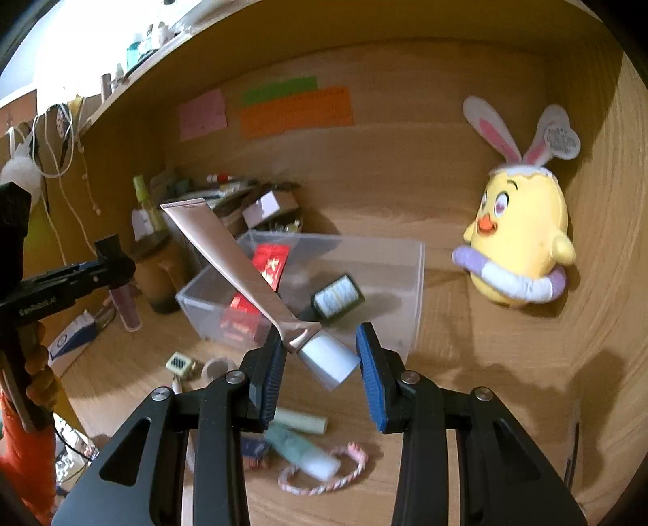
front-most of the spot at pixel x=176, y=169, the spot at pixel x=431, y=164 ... the spot at pixel x=431, y=164
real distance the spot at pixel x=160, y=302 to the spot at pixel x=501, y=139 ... 55.3 cm
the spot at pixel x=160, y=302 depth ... 34.0 cm
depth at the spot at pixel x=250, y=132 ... 39.9 cm
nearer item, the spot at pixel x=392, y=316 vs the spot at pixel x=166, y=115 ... the spot at pixel x=392, y=316
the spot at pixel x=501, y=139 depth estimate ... 23.0 cm
